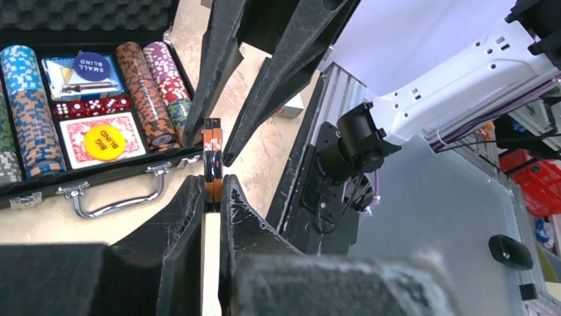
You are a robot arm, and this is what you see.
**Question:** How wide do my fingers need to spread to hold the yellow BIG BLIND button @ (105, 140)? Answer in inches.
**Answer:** approx. 2 in

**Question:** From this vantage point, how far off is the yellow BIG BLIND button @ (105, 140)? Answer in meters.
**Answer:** approx. 0.43 m

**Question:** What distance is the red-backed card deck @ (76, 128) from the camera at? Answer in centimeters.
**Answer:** approx. 43 cm

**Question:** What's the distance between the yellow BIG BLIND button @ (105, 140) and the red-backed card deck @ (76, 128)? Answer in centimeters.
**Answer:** approx. 4 cm

